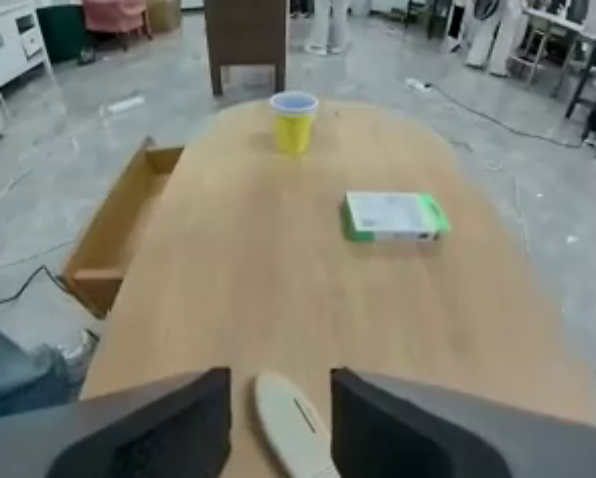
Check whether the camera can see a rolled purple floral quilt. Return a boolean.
False
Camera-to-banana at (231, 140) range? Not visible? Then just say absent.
absent
Find out if the spot at (49, 3) is farther than 50 inches from the camera
Return a boolean.
True
Camera-to-spot at (136, 231) range?
20.4 inches
